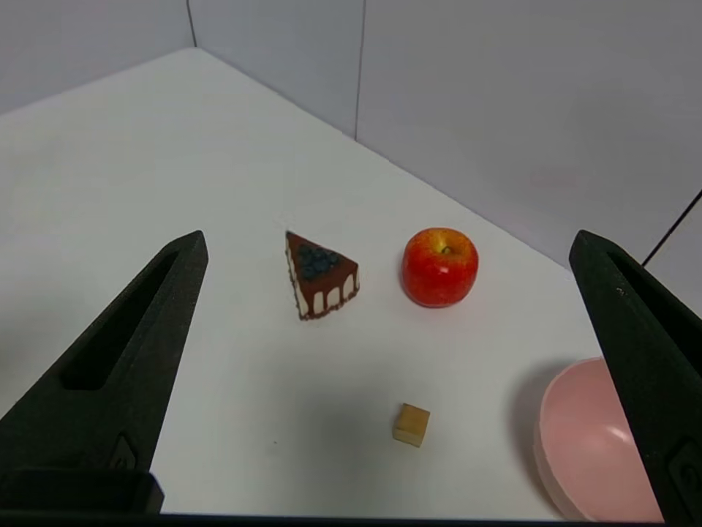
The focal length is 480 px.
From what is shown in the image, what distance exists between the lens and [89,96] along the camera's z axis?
2.420 feet

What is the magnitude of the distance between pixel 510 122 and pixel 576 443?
12.68 inches

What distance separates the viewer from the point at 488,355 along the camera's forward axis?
0.473m

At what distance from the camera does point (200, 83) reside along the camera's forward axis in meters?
0.780

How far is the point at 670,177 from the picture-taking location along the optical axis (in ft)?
1.401

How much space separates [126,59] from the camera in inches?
30.89

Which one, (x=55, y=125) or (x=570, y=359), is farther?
(x=55, y=125)

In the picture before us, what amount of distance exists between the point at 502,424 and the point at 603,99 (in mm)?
308

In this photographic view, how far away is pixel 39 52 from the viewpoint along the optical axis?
2.236ft

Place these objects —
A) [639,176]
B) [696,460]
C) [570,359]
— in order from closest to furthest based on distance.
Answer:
[696,460], [639,176], [570,359]

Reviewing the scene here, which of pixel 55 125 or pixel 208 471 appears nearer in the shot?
pixel 208 471

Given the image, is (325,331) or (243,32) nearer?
(325,331)

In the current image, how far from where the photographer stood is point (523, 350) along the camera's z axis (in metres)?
0.480

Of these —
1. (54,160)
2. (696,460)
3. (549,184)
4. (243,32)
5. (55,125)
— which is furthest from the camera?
(243,32)

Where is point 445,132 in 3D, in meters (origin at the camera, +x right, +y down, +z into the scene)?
(0.115, -0.158, 0.578)

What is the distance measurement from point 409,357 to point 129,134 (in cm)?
51.4

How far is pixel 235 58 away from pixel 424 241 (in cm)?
53.5

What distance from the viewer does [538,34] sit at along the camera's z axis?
1.444 feet

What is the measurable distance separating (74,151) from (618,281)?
71.9 cm

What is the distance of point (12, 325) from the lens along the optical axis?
1.522ft

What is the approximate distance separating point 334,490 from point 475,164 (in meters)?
0.391

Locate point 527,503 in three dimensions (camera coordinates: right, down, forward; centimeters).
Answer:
(14.4, 19.6, 38.4)

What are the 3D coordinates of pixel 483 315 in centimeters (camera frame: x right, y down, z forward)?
(14.1, 5.5, 50.6)
